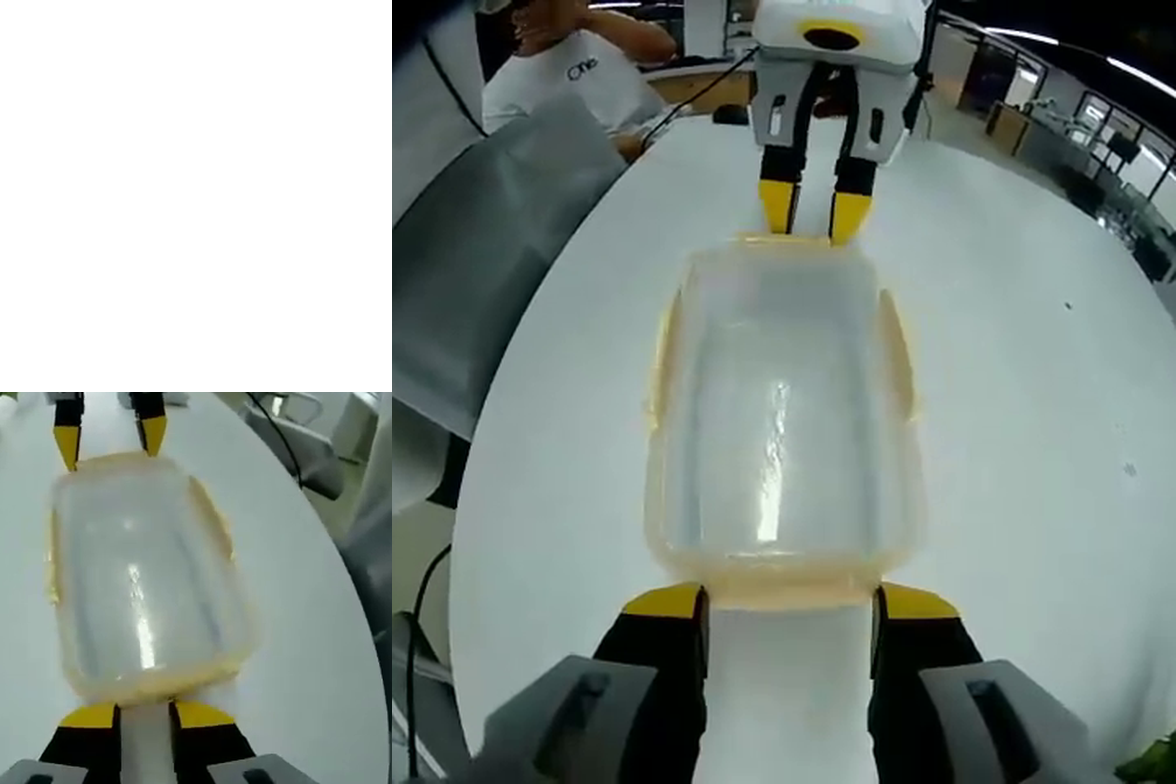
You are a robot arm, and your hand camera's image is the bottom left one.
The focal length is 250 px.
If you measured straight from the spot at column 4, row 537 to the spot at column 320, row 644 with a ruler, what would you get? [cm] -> About 34.6 cm.
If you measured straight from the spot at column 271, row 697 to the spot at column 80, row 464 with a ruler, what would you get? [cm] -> About 25.1 cm.
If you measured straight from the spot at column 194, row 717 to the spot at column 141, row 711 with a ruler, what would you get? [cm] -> About 9.0 cm.
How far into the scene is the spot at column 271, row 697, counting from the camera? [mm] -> About 187 mm.
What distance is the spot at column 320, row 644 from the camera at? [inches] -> About 8.5 in.
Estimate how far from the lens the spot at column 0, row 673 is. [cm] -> About 15.0 cm.
